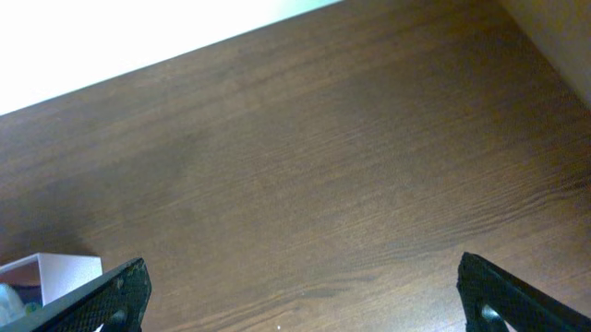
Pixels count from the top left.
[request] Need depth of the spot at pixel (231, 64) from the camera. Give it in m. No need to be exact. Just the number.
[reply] 0.48
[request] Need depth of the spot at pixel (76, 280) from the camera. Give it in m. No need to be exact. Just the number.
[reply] 0.33
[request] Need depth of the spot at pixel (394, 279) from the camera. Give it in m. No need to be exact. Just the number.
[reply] 0.36
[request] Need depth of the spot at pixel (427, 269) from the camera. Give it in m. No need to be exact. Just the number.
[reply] 0.36
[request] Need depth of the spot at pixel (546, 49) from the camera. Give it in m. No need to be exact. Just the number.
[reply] 0.45
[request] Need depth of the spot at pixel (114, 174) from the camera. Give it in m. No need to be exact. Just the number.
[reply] 0.42
